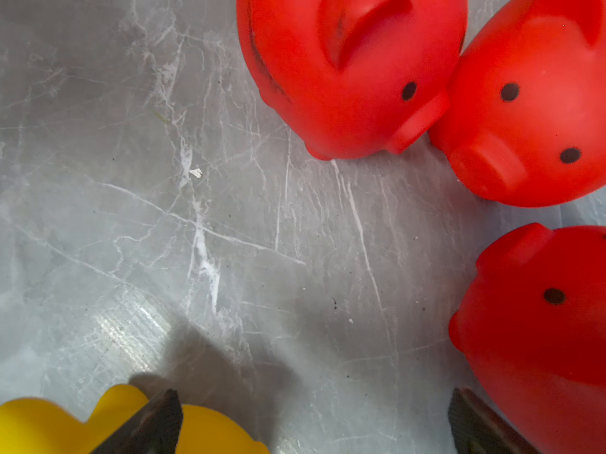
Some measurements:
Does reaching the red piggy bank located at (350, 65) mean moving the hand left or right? Right!
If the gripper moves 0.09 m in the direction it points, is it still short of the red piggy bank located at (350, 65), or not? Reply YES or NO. NO
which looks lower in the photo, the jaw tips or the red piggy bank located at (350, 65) The jaw tips
